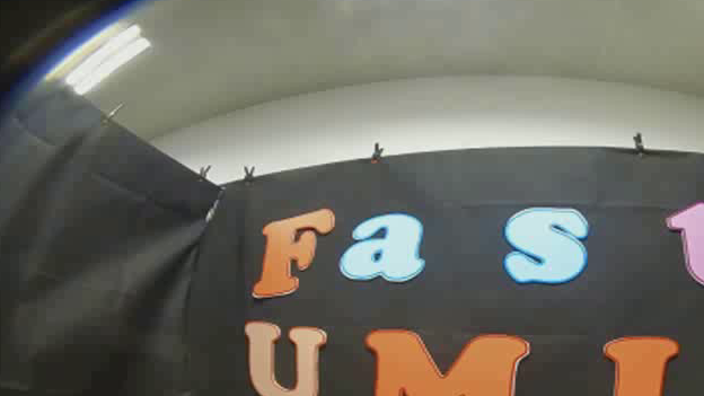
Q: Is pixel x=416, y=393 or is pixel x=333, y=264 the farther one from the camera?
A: pixel x=333, y=264
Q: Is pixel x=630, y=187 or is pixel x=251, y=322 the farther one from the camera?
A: pixel x=251, y=322
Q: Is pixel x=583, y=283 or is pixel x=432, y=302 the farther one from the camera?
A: pixel x=432, y=302
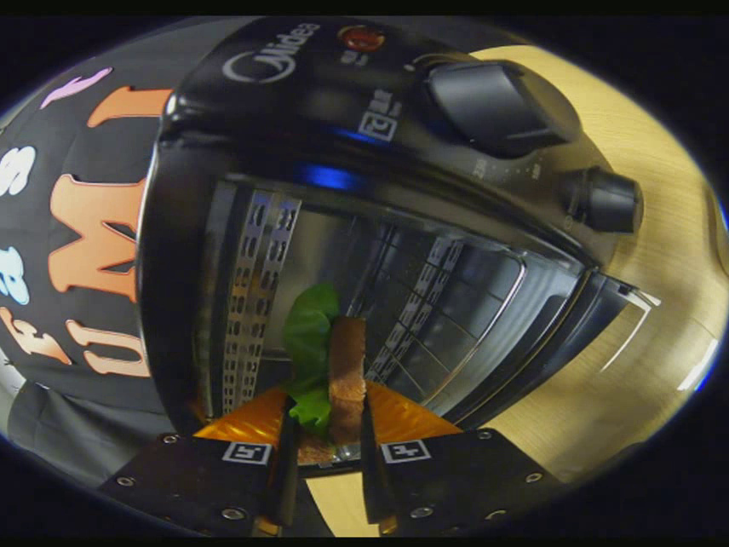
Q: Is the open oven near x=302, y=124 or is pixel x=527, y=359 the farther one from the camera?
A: pixel x=527, y=359
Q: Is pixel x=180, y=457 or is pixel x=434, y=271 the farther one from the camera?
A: pixel x=434, y=271
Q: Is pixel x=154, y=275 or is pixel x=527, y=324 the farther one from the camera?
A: pixel x=527, y=324
